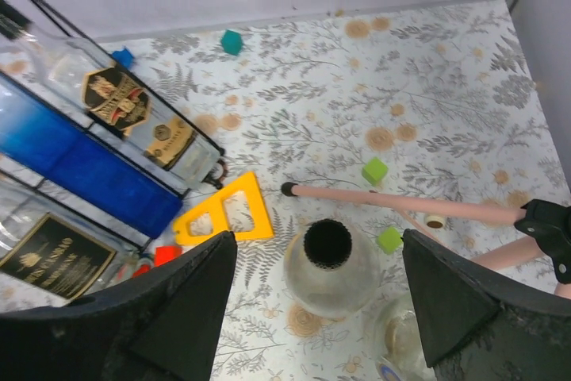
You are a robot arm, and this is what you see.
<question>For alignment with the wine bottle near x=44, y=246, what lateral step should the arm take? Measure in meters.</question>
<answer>0.278 m to the left</answer>
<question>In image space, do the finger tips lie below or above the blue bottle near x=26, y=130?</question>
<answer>below</answer>
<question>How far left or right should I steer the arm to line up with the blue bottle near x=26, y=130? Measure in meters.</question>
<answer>0.290 m to the left</answer>
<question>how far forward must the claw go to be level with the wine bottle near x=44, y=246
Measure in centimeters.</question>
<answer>9.8 cm</answer>
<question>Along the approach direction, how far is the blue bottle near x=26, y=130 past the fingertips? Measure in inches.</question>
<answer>7.1 in</answer>
